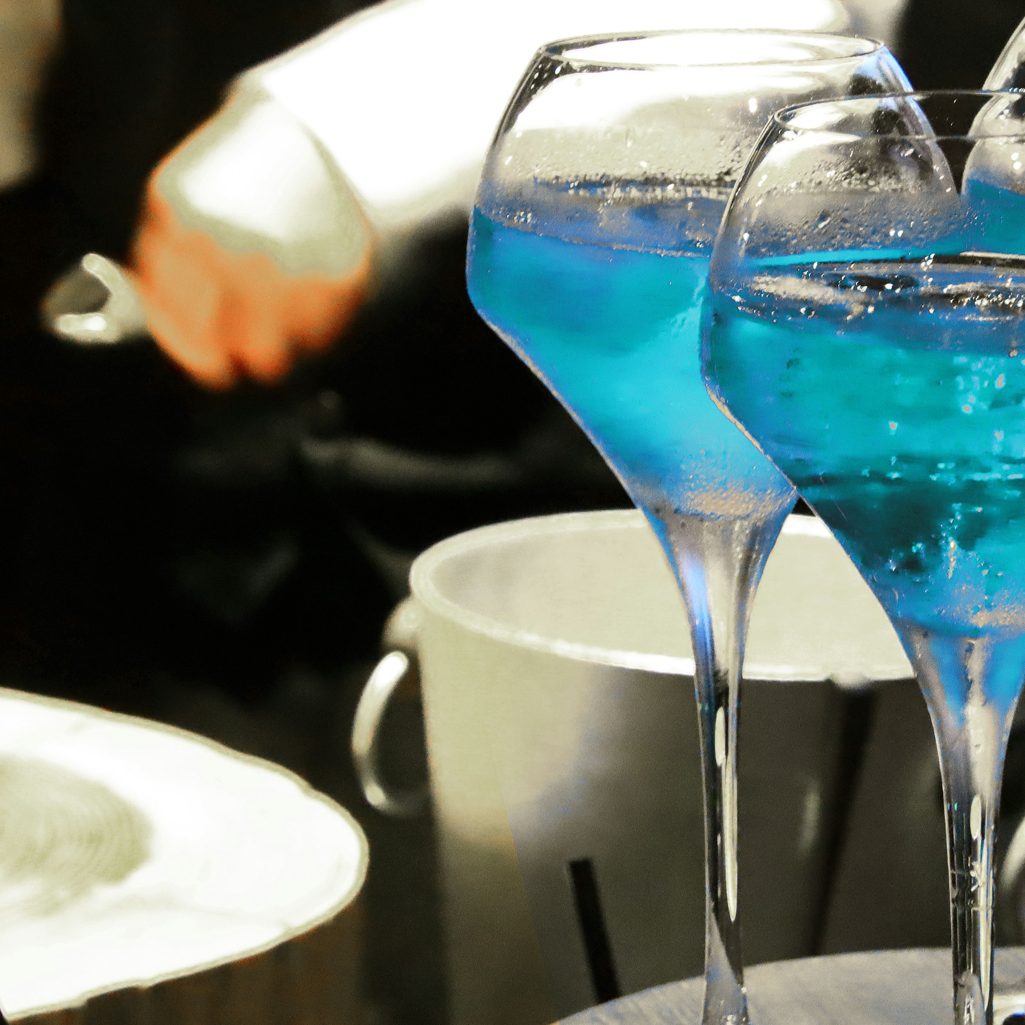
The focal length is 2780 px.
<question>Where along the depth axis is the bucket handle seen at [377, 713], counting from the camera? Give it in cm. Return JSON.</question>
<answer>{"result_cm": 82.7}</answer>
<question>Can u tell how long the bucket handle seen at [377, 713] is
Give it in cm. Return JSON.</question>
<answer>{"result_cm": 6.4}</answer>
